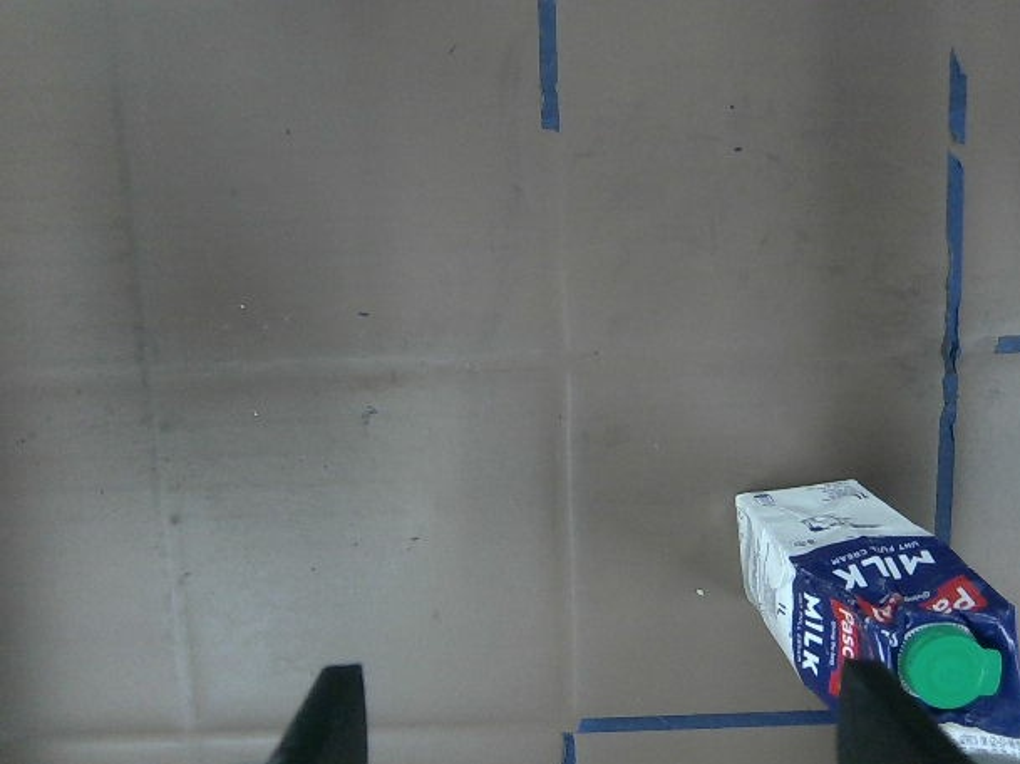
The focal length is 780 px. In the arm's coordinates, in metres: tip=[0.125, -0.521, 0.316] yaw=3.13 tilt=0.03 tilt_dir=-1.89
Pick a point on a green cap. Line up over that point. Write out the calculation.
Green cap: pixel (943, 667)
Spot straight below the gripper: (559, 458)
Gap right in the image ≈ 0.141 m
Gap up in the image ≈ -0.057 m
Image right, in the arm's axes = (cos(yaw), sin(yaw)) = (cos(3.13), sin(3.13)) = (-1.000, 0.012)
Image up, in the arm's axes = (-sin(yaw), cos(yaw)) = (-0.012, -1.000)
Move = gap right · image right + gap up · image up = 0.141 · (-1.000, 0.012) + (-0.057) · (-0.012, -1.000) = (-0.140, 0.059) m
Goal = tip + move = (0.125, -0.521) + (-0.140, 0.059) = (-0.015, -0.462) m
Distance to move = √((-0.140)² + 0.059²) = 0.152 m
Lined up before moving (within 0.02 m)? 0.152 ≥ 0.02, so no
